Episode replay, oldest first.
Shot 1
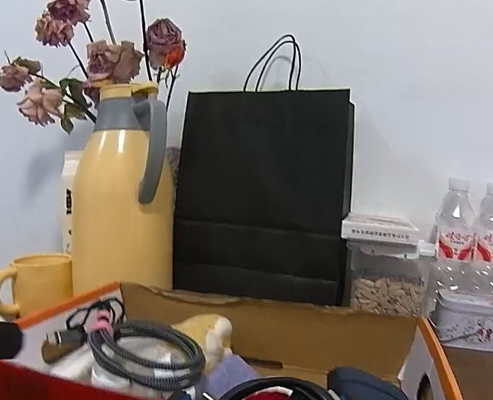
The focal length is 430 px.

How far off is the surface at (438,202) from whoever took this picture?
about 63.2 centimeters
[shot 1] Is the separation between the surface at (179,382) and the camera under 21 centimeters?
no
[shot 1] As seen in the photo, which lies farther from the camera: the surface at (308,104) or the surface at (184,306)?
the surface at (308,104)
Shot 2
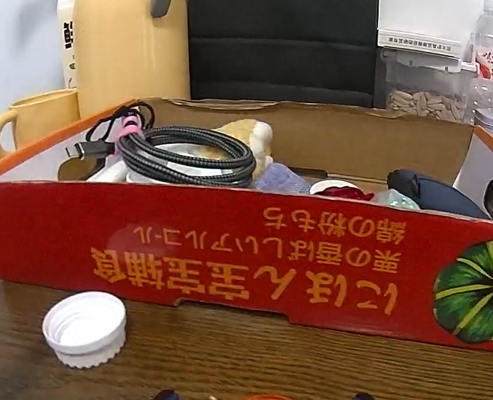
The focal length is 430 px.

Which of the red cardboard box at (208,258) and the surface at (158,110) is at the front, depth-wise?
the red cardboard box at (208,258)
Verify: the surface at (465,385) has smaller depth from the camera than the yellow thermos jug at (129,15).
yes
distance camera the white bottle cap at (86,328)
about 18.2 centimeters
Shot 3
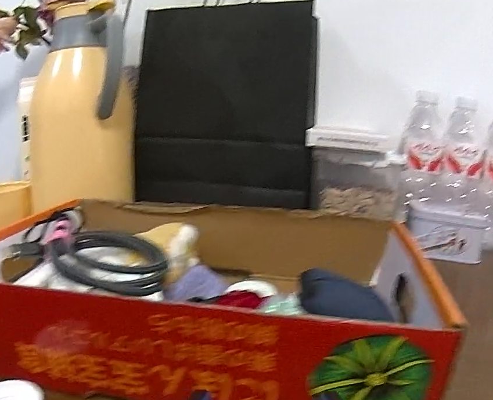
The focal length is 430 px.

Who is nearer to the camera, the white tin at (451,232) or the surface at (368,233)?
the surface at (368,233)
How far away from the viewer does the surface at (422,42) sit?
about 60.6 centimeters
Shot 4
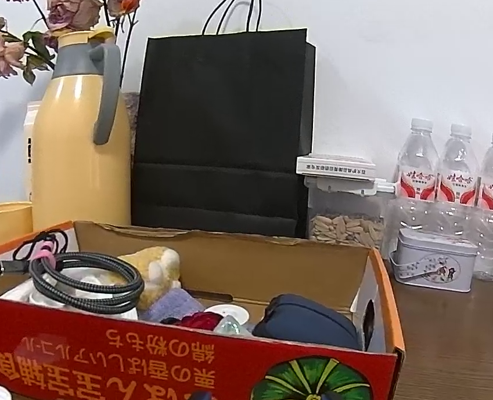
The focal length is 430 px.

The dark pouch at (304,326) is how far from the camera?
about 25.2 centimeters
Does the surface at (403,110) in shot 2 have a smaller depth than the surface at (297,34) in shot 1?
yes
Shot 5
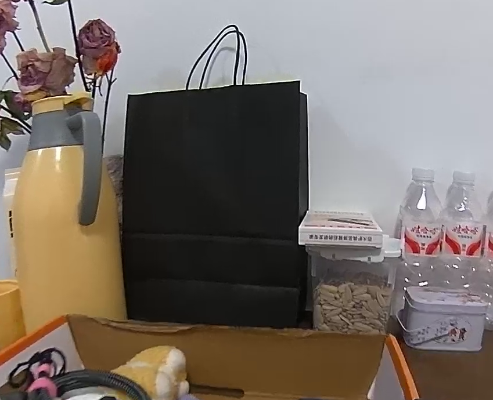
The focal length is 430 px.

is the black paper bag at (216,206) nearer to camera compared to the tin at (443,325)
no
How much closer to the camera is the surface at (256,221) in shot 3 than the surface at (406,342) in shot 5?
9.0 centimeters
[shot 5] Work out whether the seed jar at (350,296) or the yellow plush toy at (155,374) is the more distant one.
the seed jar
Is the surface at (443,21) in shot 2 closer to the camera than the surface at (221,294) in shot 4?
no
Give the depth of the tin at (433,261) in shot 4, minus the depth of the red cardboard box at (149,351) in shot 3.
31.3 centimeters
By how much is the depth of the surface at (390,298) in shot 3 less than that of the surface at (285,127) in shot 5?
20.3 centimeters
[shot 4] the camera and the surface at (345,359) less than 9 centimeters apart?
no
